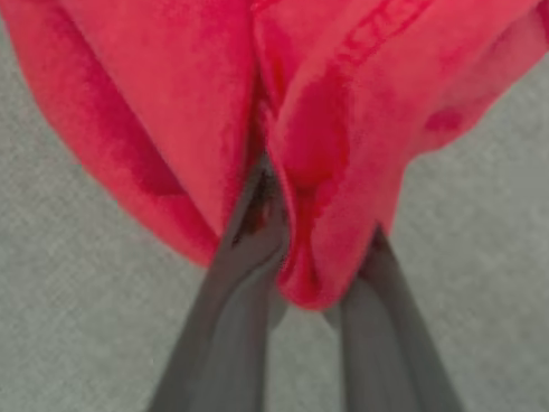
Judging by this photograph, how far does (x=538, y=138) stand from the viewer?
18.2 centimetres

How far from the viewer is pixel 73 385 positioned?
0.188 m

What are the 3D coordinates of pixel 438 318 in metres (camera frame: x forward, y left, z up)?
(0.189, -0.056, -0.038)

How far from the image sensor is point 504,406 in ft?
0.636

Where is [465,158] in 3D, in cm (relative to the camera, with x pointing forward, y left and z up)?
(18.1, -6.4, 1.6)

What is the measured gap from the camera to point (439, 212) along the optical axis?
18.3cm

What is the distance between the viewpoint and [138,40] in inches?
4.95

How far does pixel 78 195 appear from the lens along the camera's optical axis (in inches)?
7.07

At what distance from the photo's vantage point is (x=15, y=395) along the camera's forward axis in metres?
0.187

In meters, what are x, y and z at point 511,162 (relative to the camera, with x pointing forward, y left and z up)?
(0.183, -0.081, 0.015)

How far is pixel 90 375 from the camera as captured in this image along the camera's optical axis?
0.188m

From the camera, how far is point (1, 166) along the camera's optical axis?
0.584ft
